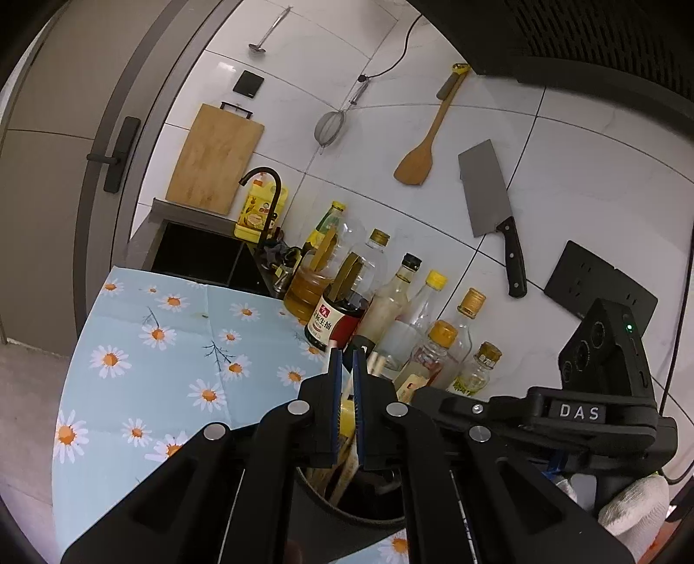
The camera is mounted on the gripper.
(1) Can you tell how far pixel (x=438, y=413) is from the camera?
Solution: Somewhere near 13.1 centimetres.
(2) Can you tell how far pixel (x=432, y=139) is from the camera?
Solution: Somewhere near 51.7 centimetres.
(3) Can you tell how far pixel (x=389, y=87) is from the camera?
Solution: Somewhere near 67.7 centimetres.
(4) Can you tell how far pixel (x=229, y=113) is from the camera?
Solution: Somewhere near 70.6 centimetres.
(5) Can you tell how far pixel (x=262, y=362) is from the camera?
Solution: Somewhere near 41.1 centimetres.
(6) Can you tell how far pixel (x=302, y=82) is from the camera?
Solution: Somewhere near 77.1 centimetres.
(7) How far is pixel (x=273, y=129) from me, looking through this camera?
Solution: Roughly 83.3 centimetres.
